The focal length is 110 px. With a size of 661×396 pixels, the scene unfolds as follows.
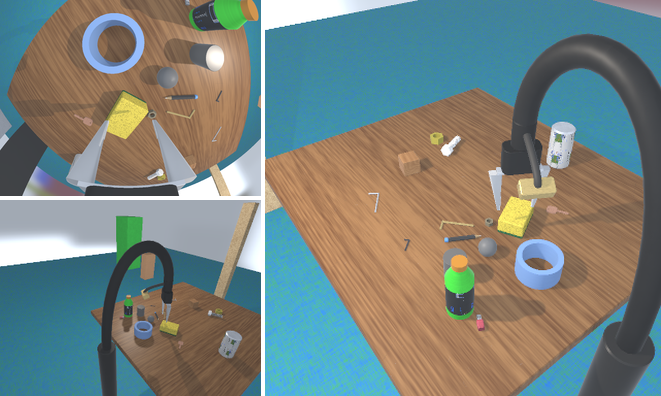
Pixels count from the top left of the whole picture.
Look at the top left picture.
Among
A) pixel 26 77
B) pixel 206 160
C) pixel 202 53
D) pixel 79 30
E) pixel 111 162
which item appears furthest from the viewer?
pixel 206 160

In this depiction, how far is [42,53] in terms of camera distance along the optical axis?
19.4 cm

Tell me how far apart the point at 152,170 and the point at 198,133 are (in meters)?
0.26

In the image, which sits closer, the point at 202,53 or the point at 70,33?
the point at 202,53

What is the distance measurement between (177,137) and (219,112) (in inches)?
6.38

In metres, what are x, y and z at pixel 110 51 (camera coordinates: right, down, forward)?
(-0.040, -0.092, 0.202)

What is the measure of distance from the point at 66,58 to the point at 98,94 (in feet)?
0.37

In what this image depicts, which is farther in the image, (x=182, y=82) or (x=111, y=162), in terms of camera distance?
(x=111, y=162)

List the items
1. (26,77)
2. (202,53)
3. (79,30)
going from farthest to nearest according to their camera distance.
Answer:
1. (26,77)
2. (79,30)
3. (202,53)

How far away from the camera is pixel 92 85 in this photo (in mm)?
234

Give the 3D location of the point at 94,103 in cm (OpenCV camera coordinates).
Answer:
(-8.7, 1.3, 25.5)

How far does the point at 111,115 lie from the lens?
0.22 m

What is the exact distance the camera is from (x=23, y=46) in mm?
772

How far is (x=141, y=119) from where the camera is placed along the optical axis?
225mm

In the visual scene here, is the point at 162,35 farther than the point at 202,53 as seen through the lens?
Yes

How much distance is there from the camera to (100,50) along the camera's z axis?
20.0cm

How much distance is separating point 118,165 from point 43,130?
1.077ft

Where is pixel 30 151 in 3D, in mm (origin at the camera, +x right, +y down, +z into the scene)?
(-1117, 590, 746)

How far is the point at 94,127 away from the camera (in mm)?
290

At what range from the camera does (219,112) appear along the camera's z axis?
0.27 m

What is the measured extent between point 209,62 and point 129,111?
0.18 m

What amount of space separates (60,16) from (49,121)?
313mm

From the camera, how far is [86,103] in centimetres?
25.5
